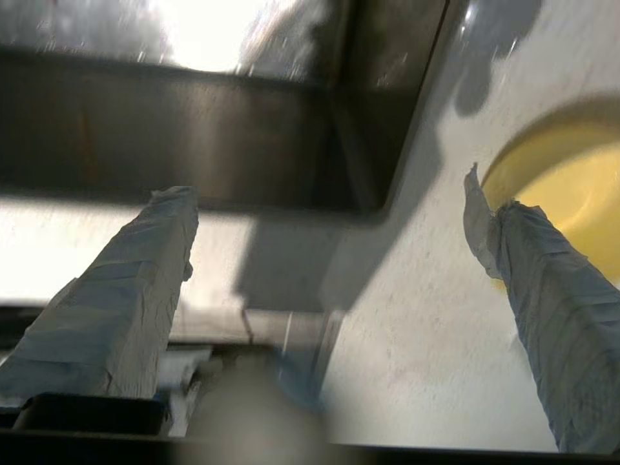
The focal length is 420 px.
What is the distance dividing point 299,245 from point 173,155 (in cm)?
13.1

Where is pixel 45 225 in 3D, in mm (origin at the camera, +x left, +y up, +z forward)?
(179, 5, 278)

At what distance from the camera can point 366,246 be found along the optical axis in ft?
1.027

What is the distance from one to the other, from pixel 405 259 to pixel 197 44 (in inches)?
11.15

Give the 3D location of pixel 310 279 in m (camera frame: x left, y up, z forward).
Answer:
(-0.001, -0.038, 0.330)

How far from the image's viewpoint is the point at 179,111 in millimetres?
375

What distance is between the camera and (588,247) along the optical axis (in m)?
0.290

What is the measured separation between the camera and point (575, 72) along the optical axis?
23.3 centimetres

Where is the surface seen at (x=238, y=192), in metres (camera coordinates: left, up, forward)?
(0.056, 0.032, 0.325)

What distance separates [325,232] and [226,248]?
7.3 cm

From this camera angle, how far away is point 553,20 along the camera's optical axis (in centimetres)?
21.4

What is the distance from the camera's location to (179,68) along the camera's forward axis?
1.350ft

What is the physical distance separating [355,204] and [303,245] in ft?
0.160

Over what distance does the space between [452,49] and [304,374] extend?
33.6 centimetres

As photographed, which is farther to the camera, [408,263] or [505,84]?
[408,263]

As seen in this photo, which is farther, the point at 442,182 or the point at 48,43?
the point at 48,43

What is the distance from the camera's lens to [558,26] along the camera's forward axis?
216mm

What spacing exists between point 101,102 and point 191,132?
0.089 metres

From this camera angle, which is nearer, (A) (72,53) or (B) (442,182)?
(B) (442,182)

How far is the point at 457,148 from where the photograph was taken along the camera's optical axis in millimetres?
262

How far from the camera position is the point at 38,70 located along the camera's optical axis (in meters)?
0.382
